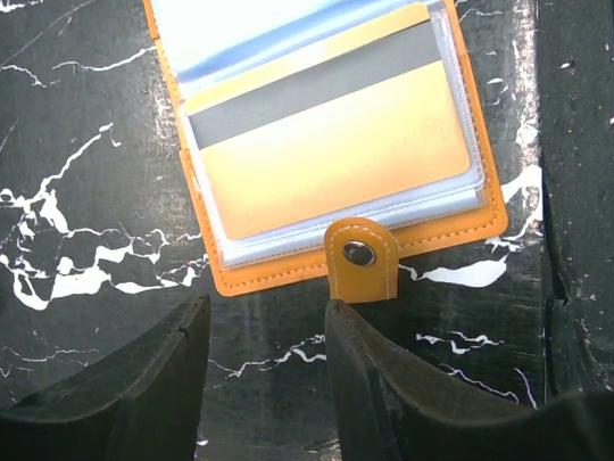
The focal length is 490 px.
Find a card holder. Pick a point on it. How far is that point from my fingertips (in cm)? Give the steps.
Where the fingertips would meet: pixel (264, 309), depth ≈ 14.9 cm
Card holder: pixel (325, 98), depth ≈ 16.2 cm
Forward = object depth - fingertip depth = 16.2 - 14.9 = 1.3 cm
Right of the fingertips ≈ 2.0 cm
Down from the fingertips ≈ -6.8 cm
Total distance = √(forward² + right² + down²) = √(1.3² + 2.0² + (-6.8)²) = 7.2 cm
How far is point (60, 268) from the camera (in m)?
0.21
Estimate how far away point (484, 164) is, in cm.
15.3
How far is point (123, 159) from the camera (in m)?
0.20
